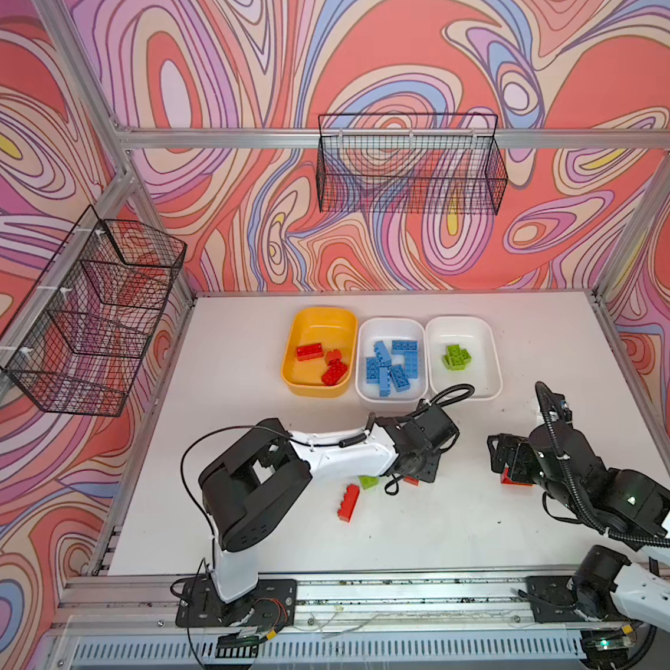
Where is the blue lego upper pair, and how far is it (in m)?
(383, 358), 1.065 m
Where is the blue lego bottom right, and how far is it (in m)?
(397, 376), 1.032 m
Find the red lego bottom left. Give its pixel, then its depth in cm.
(349, 499), 84.3 cm
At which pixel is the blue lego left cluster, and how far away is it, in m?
(372, 365), 1.051 m
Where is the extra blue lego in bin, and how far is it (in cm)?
(399, 378), 103.2 cm
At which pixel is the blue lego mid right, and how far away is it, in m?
(398, 347), 1.089 m
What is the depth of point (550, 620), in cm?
72.8
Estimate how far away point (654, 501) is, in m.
0.521
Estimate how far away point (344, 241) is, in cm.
116.5
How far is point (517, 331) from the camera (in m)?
1.163
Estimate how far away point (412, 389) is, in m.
1.040
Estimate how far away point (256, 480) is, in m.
0.505
